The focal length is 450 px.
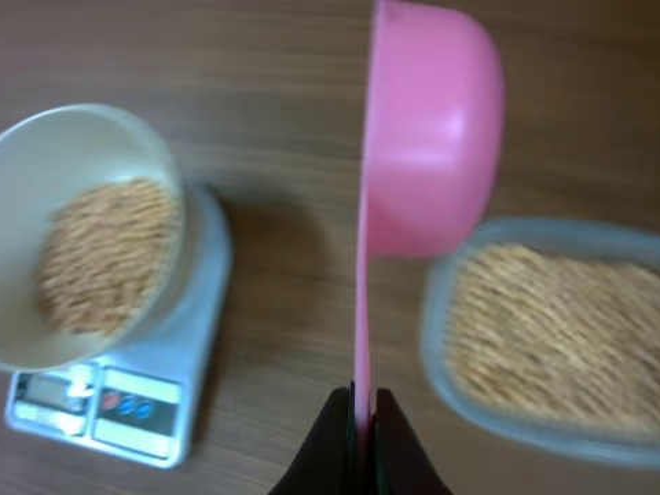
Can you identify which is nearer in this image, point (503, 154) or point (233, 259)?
point (503, 154)

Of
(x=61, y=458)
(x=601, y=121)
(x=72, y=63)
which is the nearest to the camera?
(x=601, y=121)

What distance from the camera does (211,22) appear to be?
42.4 centimetres

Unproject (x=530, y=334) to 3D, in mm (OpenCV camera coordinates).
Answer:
(113, 49, 243)

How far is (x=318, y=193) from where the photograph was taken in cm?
35.8

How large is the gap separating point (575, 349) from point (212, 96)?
0.350 m

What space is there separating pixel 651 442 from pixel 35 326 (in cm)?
38.4

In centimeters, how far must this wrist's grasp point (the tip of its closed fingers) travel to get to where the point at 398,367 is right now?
22.8

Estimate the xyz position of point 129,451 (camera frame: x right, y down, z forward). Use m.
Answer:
(-0.143, 0.147, 0.331)

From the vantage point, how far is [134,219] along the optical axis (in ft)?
1.073

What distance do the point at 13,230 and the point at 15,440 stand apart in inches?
6.76

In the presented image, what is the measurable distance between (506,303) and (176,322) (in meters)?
0.230

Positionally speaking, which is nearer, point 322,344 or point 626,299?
point 626,299

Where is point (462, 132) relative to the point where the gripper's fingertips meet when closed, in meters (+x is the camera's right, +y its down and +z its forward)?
(0.022, -0.060, 0.002)

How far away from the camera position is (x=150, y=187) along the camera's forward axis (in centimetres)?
33.8

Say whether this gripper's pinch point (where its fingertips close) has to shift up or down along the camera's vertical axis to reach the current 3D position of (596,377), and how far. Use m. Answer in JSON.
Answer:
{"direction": "down", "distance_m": 0.040}

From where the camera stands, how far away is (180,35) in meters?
0.429

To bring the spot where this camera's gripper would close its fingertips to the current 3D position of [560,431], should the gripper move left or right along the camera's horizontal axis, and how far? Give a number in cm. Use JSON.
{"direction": "right", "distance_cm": 11.4}

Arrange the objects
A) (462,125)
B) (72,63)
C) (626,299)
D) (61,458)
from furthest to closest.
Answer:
1. (72,63)
2. (61,458)
3. (626,299)
4. (462,125)

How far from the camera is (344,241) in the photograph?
344 mm

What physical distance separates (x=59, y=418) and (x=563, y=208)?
1.327 ft

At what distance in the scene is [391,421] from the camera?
0.247 feet

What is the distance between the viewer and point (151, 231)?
32.4 centimetres

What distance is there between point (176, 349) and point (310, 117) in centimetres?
21.1

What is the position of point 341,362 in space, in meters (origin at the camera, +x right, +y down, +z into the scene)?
(0.009, 0.083, 0.324)

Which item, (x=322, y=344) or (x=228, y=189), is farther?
(x=228, y=189)

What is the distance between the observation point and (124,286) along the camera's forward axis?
318 millimetres
